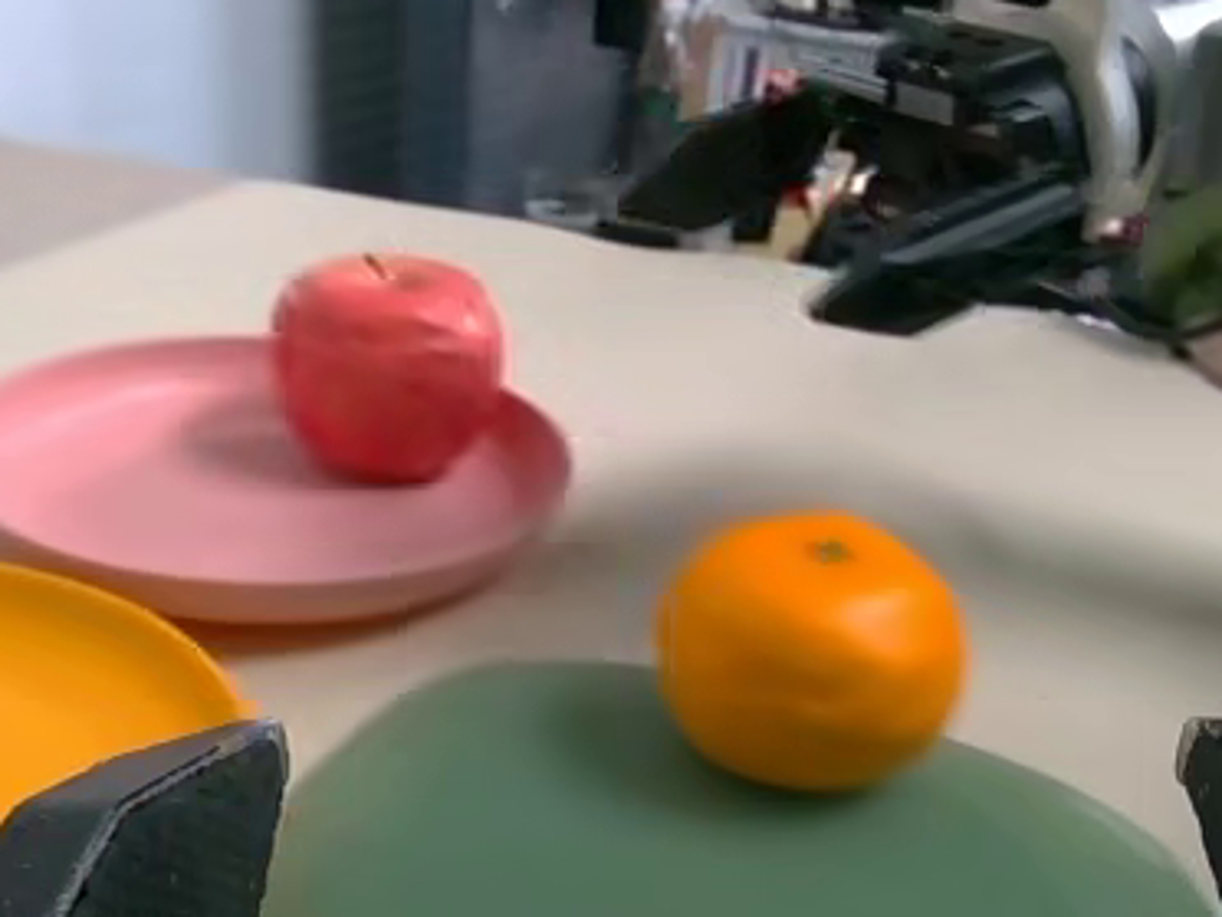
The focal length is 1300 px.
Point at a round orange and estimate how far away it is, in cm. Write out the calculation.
Location: (809, 645)
Opposite edges: (658, 652), (967, 652)
Apparent size = 967 - 658 = 309 px
Real size ≈ 7.5 cm
Distance from the camera = focal length × real size / apparent size = 1300 × 7.5 / 309 = 31.6 cm
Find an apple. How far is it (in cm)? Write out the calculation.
Location: (389, 350)
Opposite edges: (274, 368), (504, 368)
Apparent size = 504 - 274 = 230 px
Real size ≈ 7.5 cm
Distance from the camera = focal length × real size / apparent size = 1300 × 7.5 / 230 = 42.4 cm
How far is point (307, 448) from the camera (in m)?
0.44
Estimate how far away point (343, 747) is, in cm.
31.5
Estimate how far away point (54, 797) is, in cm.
7.9
